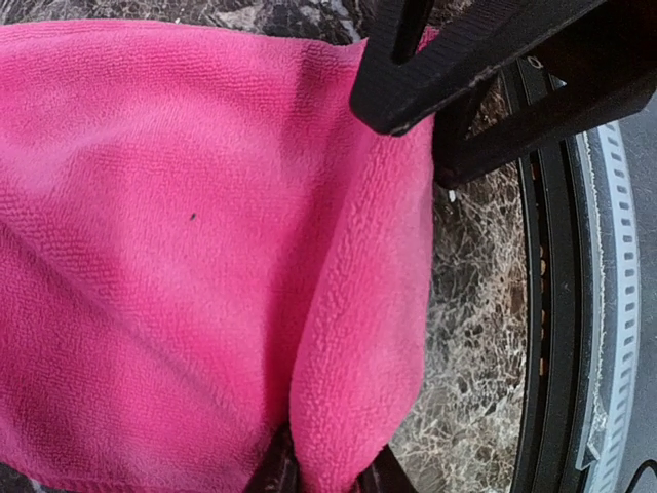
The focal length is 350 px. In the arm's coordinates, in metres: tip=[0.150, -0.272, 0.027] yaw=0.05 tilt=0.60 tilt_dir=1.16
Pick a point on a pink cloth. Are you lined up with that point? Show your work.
Pink cloth: pixel (216, 241)
Going straight down, the gripper lands at: (328, 434)
Error right in the picture ≈ -0.029 m
Error up in the picture ≈ 0.056 m
Picture right, in the arm's axes = (cos(yaw), sin(yaw)) = (cos(0.05), sin(0.05)) = (0.999, 0.050)
Picture up, in the arm's axes = (-sin(yaw), cos(yaw)) = (-0.050, 0.999)
Move = error right × picture right + error up × picture up = -0.029 × (0.999, 0.050) + 0.056 × (-0.050, 0.999) = (-0.032, 0.054) m
New position = tip + move = (0.150, -0.272) + (-0.032, 0.054) = (0.118, -0.218) m
Distance to move = √((-0.032)² + 0.054²) = 0.063 m
Lined up (within 0.02 m)? 0.063 ≥ 0.02, so no
